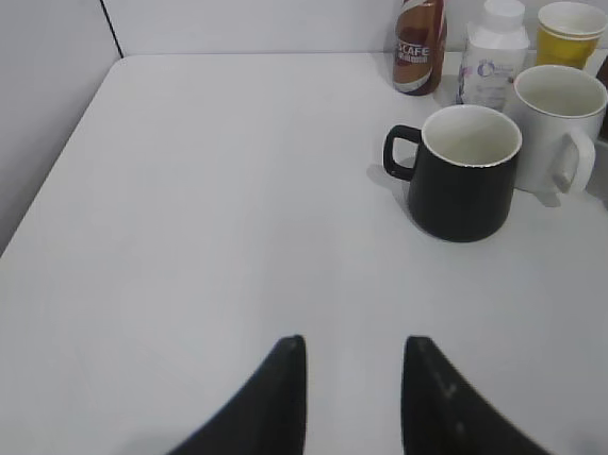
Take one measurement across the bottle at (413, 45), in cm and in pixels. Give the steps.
Physical size: about 5.1 cm
Endpoints: (397, 44), (444, 47)
Apparent size = sqrt((444 - 397)^2 + (47 - 44)^2) = 47 px
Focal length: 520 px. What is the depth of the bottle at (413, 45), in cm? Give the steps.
Depth = focal length * physical size / apparent size = 520 * 5.1 / 47 = 56.4 cm
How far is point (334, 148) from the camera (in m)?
0.546
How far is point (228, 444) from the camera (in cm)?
7.5
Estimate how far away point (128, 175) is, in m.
0.523
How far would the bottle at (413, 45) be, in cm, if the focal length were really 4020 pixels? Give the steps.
Depth = focal length * physical size / apparent size = 4020 * 5.1 / 47 = 436.2 cm
